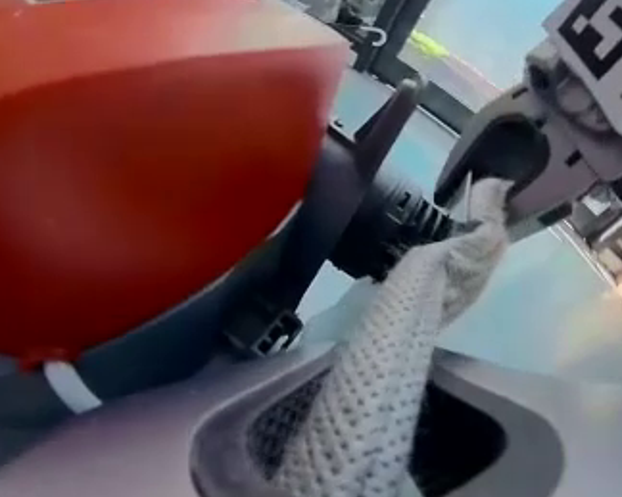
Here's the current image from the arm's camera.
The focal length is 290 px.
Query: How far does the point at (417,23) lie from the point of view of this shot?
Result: I'd say 1098mm.
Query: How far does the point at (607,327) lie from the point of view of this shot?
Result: I'd say 843mm.
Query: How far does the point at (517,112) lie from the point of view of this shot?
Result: I'd say 149mm.
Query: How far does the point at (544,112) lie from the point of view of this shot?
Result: I'd say 132mm.
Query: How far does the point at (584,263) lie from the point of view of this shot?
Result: I'd say 1074mm.
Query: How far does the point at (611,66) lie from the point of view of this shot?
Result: I'd say 70mm.
